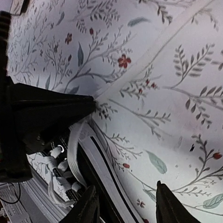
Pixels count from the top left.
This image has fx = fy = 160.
Question: Please tell me the depth of the sole near <101, 172> as seen from the camera.
Answer: Approximately 15.5 centimeters.

Question: what is distance of pixel <206, 184> to the camera
Answer: Approximately 9.8 centimeters.

Question: Please identify which of pixel <96, 141> and pixel <202, 111> is nearest the camera.
Answer: Pixel <202, 111>.

Question: So is pixel <112, 56> further from the camera than 9.7 centimeters, would you say? (Y/N)
Answer: Y.

Question: Quick one: depth of pixel <34, 208>?
Answer: Approximately 45.4 centimeters.

Question: distance from camera to pixel <198, 9>?
Answer: Approximately 8.8 centimeters.

Question: How far is pixel <196, 68> from me, looking through this camera?
Answer: Approximately 9.8 centimeters.

Question: Distance, pixel <112, 56> to pixel <96, 141>?
Answer: Approximately 8.8 centimeters.

